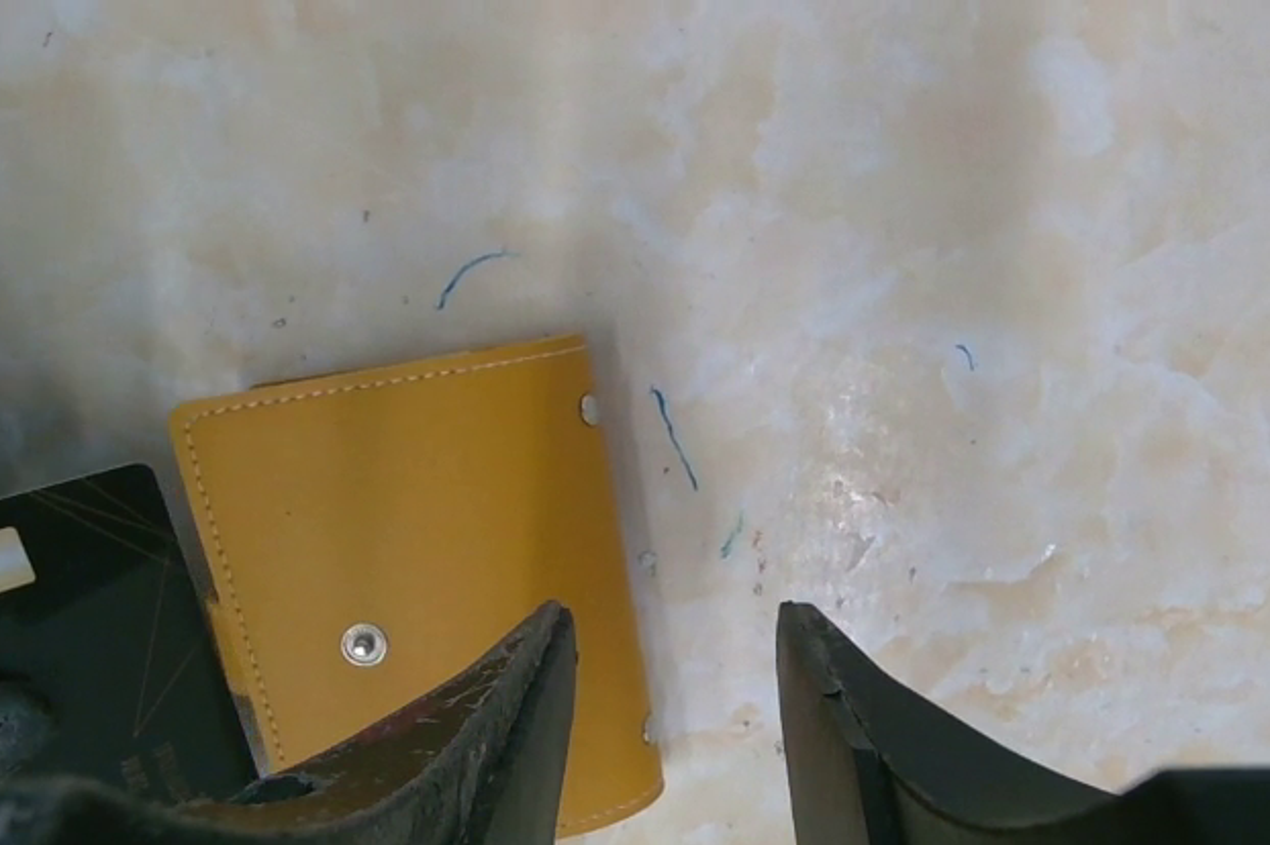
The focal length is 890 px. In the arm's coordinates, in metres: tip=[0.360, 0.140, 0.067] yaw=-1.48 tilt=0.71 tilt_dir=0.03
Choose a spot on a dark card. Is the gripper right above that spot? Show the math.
Dark card: at (25, 590)
Spot straight below the gripper: (671, 550)
Gap right in the image ~ -0.116 m
Gap up in the image ~ 0.002 m
Image right, in the arm's axes = (cos(yaw), sin(yaw)) = (cos(-1.48), sin(-1.48)) = (0.091, -0.996)
Image up, in the arm's axes = (-sin(yaw), cos(yaw)) = (0.996, 0.091)
Move = gap right * image right + gap up * image up = -0.116 * (0.091, -0.996) + 0.002 * (0.996, 0.091) = (-0.009, 0.116) m
New position = tip + move = (0.360, 0.140) + (-0.009, 0.116) = (0.351, 0.256) m
Length of the move = sqrt((-0.009)**2 + 0.116**2) = 0.116 m
Lined up (within 0.02 m)? 0.116 >= 0.02, so no
